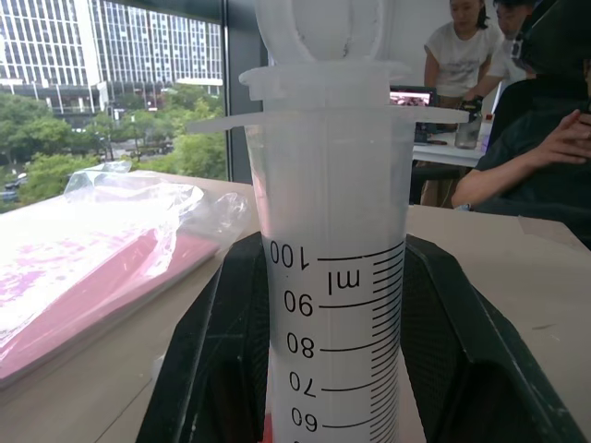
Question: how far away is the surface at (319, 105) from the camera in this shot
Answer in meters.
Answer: ~0.069 meters.

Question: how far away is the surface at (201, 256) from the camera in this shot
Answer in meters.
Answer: ~0.382 meters.

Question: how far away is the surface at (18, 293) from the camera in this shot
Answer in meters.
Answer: ~0.288 meters.

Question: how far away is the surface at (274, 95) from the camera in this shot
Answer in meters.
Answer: ~0.071 meters.

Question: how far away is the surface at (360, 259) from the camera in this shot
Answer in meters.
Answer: ~0.073 meters.

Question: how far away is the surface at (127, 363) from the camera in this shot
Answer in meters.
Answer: ~0.257 meters.

